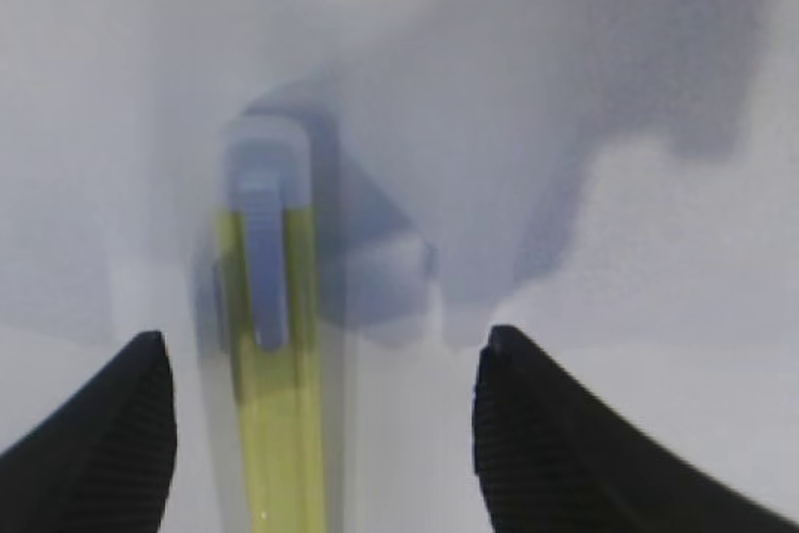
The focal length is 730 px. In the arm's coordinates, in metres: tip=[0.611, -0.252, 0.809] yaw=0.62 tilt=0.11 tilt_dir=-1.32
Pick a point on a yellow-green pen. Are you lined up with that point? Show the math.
Yellow-green pen: at (265, 221)
Spot straight below the gripper: (318, 346)
Gap right in the picture ≈ -0.008 m
Gap up in the picture ≈ 0.024 m
Picture right, in the arm's axes = (cos(yaw), sin(yaw)) = (cos(0.62), sin(0.62)) = (0.814, 0.581)
Picture up, in the arm's axes = (-sin(yaw), cos(yaw)) = (-0.581, 0.814)
Move = gap right × picture right + gap up × picture up = -0.008 × (0.814, 0.581) + 0.024 × (-0.581, 0.814) = (-0.020, 0.015) m
Target = tip + move = (0.611, -0.252) + (-0.020, 0.015) = (0.591, -0.237) m
Length of the move = √((-0.020)² + 0.015²) = 0.025 m
Lined up (within 0.02 m)? 0.025 ≥ 0.02, so no
